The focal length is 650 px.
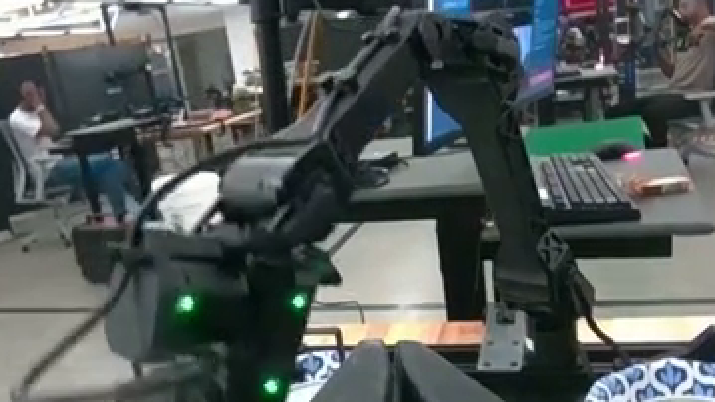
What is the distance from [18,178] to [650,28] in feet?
15.388

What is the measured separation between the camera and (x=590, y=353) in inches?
29.44

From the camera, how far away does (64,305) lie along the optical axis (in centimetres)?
390.9

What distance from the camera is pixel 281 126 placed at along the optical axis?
1279 mm

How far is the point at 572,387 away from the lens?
70.3 cm

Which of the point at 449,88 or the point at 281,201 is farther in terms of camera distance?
the point at 449,88

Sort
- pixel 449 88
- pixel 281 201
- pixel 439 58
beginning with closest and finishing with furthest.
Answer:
1. pixel 281 201
2. pixel 439 58
3. pixel 449 88

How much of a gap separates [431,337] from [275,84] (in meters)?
0.619

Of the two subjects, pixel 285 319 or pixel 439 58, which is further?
pixel 439 58

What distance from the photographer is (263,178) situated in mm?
419

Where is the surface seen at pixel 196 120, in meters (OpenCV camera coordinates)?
(-1.278, -0.627, 5.104)

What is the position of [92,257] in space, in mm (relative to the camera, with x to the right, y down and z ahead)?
(-1780, 382, 4233)

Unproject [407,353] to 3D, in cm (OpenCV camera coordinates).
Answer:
(0.7, 2.3, 9.7)

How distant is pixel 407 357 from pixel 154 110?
16.402 feet

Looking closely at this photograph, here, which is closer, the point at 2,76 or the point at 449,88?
the point at 449,88

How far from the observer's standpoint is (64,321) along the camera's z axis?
364.5 centimetres

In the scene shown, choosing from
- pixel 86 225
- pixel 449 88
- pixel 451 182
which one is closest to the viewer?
pixel 449 88

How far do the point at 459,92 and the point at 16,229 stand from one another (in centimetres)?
563.9

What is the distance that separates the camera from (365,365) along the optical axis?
0.092 m

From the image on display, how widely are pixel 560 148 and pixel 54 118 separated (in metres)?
4.133

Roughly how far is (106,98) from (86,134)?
0.398 m

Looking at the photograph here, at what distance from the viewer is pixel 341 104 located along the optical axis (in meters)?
0.463

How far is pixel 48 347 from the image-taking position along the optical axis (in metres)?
3.288
